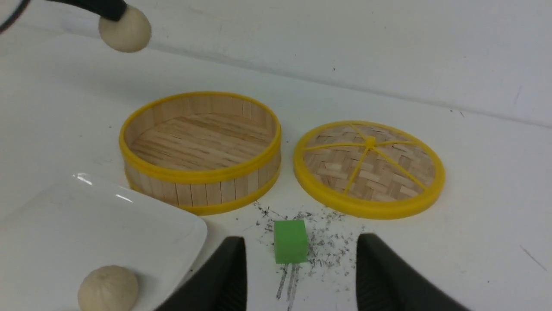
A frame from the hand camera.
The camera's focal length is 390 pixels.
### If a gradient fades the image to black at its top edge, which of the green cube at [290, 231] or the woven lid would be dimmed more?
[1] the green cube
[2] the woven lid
[2]

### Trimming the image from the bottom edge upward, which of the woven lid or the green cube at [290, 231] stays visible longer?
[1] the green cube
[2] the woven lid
[2]

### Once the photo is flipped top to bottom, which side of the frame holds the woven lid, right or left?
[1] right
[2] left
[1]

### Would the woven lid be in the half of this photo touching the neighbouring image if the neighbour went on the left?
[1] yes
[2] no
[2]

